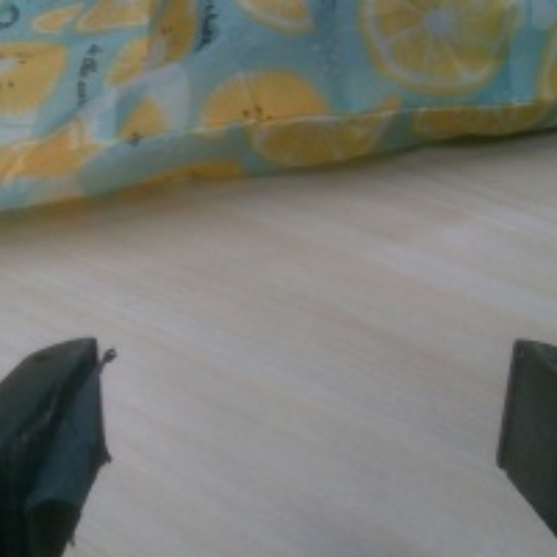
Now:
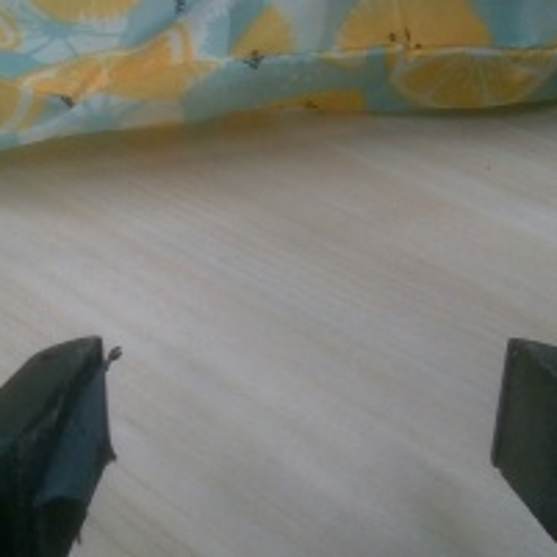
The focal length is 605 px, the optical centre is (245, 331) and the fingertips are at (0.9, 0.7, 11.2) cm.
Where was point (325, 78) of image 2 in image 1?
[196, 149]
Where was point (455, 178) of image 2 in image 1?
[319, 223]
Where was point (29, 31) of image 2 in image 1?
out of view
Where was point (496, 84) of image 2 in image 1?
[341, 142]
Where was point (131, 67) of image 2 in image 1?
[41, 154]
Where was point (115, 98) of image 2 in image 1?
[23, 178]
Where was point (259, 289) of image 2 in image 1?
[155, 327]
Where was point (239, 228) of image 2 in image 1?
[137, 278]
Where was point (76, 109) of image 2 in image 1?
out of view
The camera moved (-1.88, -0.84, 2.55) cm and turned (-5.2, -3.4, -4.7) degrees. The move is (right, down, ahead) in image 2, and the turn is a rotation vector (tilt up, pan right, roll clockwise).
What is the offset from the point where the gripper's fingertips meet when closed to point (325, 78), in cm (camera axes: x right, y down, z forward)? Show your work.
In image 1: (196, 149)
Lens distortion: small
Without the rotation = (196, 149) rotated by (5.2, 3.4, 4.7) degrees = (249, 86)
Shift in x = 249 - 325 = -76 px
Pixels from centre = 249 - 245 = 4 px
Depth = (focal length × move right - pixels from centre × move ahead) / shift = (605 × (-1.88) - 4 × 2.55) / (-76) = (-1137.4 - 10.2) / (-76) = -1147.6 / (-76) = 15.1 cm
Right of the camera = (x - centre x) × depth / focal length = (325 - 245) × 15.1 / 605 = 2.0 cm
Down from the camera = (y - centre y) × depth / focal length = (78 - 331) × 15.1 / 605 = -6.3 cm
From the fingertips = (right, down, depth) - fingertips = (2.0, -6.3, 15.1) - (0.9, 0.7, 11.2) = (1.1, -7.0, 3.9) cm
Would closing now pinch that exact spot? no
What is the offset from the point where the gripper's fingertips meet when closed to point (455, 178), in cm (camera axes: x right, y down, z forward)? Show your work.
In image 1: (319, 223)
Lens distortion: small
Without the rotation = (319, 223) rotated by (5.2, 3.4, 4.7) degrees = (369, 172)
Shift in x = 369 - 455 = -86 px
Pixels from centre = 369 - 245 = 124 px
Depth = (focal length × move right - pixels from centre × move ahead) / shift = (605 × (-1.88) - 124 × 2.55) / (-86) = (-1137.4 - 316.2) / (-86) = -1453.6 / (-86) = 16.9 cm
Right of the camera = (x - centre x) × depth / focal length = (455 - 245) × 16.9 / 605 = 5.9 cm
Down from the camera = (y - centre y) × depth / focal length = (178 - 331) × 16.9 / 605 = -4.3 cm
From the fingertips = (right, down, depth) - fingertips = (5.9, -4.3, 16.9) - (0.9, 0.7, 11.2) = (5.0, -5.0, 5.7) cm
Would closing now pinch that exact spot? no
